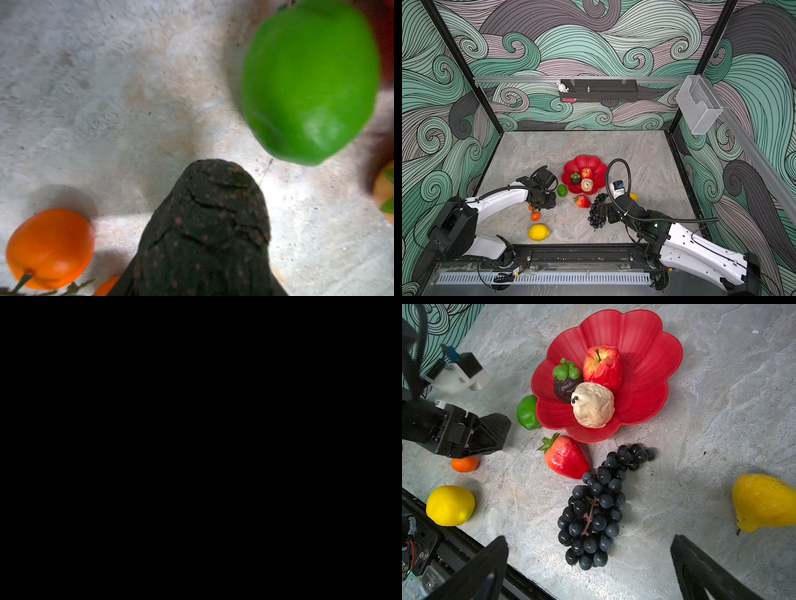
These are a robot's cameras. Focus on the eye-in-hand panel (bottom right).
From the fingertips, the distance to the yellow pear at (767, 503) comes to 18.2 centimeters.
